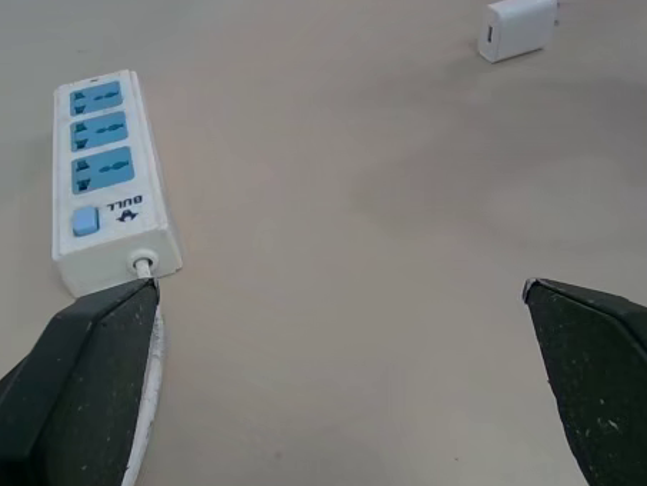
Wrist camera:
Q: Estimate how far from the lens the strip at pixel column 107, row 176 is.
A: 26.6 centimetres
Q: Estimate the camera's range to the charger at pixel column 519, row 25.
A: 37.5 centimetres
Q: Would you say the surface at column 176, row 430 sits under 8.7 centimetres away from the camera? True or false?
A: false
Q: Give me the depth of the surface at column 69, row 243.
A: 23.9 centimetres
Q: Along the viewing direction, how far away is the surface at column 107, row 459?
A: 7.4 centimetres
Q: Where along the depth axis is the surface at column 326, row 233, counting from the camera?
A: 28.4 centimetres
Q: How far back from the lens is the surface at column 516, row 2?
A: 37.3 centimetres
